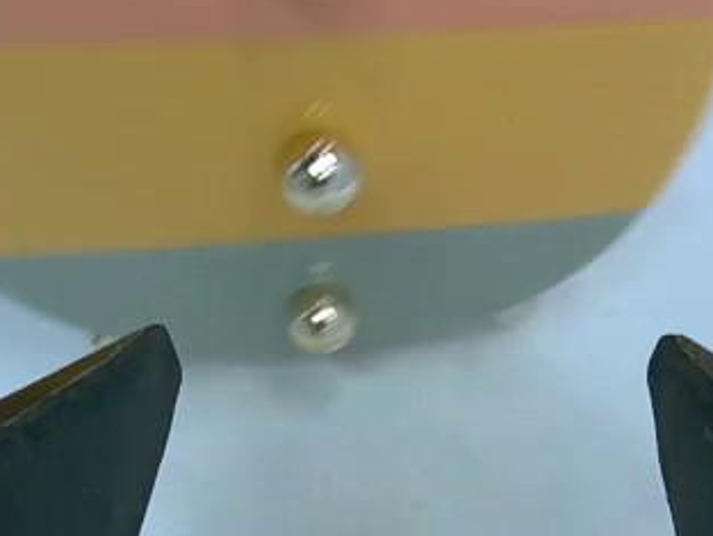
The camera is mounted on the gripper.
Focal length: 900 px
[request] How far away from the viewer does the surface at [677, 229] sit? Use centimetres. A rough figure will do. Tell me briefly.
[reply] About 40 cm from the camera.
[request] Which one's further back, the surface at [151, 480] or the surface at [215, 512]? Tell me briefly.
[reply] The surface at [215, 512] is further.
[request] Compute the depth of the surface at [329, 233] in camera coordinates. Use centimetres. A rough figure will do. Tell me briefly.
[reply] 27 cm, roughly.
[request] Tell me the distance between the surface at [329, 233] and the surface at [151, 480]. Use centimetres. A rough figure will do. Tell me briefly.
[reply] My estimate is 13 cm.
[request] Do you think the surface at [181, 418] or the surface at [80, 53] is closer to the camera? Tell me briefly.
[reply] Going with the surface at [80, 53].
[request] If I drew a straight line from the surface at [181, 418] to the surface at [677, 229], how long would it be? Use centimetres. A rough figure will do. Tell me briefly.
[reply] They're about 23 cm apart.
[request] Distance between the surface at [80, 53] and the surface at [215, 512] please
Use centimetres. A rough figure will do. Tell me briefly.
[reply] 18 cm
